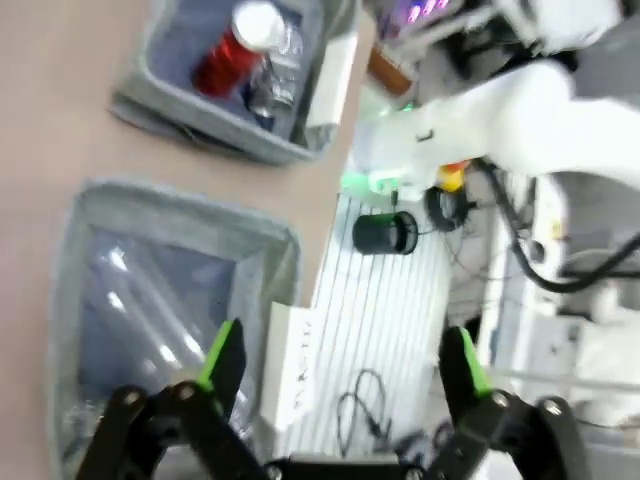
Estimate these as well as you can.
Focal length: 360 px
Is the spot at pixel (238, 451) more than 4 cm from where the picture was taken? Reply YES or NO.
YES

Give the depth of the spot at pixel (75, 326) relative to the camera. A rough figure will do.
28 cm

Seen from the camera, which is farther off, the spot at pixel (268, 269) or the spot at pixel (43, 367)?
The spot at pixel (268, 269)

